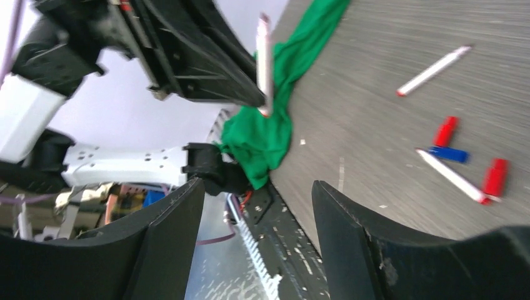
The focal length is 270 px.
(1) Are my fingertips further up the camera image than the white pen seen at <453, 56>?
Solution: no
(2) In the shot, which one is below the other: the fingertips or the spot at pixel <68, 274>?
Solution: the spot at pixel <68, 274>
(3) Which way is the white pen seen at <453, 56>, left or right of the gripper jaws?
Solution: right
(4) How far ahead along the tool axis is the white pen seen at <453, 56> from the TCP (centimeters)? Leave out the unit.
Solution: 19.2
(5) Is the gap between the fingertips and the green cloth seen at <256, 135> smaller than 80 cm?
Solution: yes
